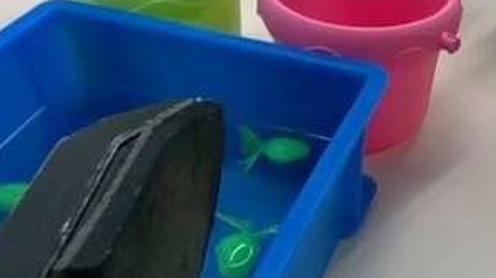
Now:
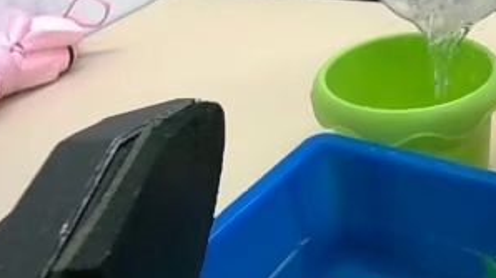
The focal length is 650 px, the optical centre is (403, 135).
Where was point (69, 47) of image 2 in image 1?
out of view
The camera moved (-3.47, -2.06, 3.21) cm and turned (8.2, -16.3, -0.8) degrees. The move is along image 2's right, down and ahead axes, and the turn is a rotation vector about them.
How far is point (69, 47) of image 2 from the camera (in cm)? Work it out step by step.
In image 1: out of view, so can't triangulate
Depth by eye ≈ 65.0 cm
